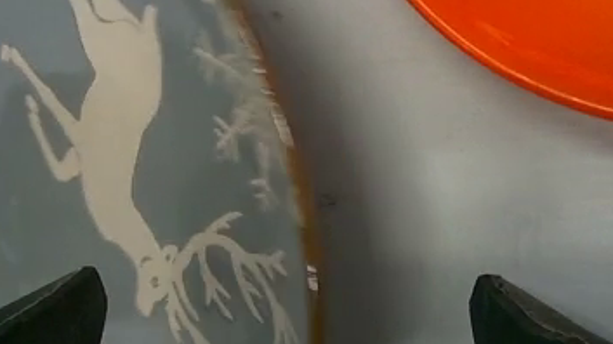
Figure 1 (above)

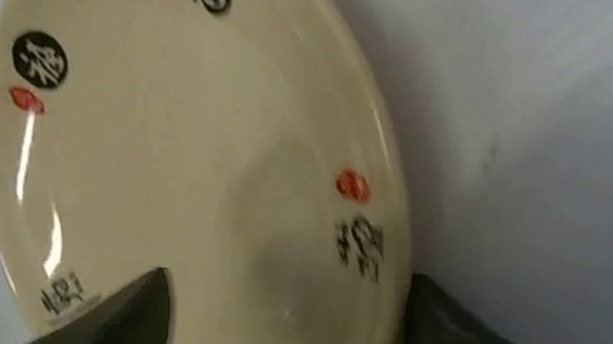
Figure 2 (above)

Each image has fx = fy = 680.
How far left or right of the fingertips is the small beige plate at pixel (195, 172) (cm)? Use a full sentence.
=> Centering the tool tip on the small beige plate at pixel (195, 172) calls for a sideways translation of 2.4 cm left.
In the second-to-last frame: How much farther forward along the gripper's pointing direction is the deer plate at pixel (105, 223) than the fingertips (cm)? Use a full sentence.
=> The forward distance from the fingertips along the gripper's pointing direction to the deer plate at pixel (105, 223) is 4.5 cm.
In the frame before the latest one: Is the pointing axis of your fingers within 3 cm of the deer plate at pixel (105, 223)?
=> no
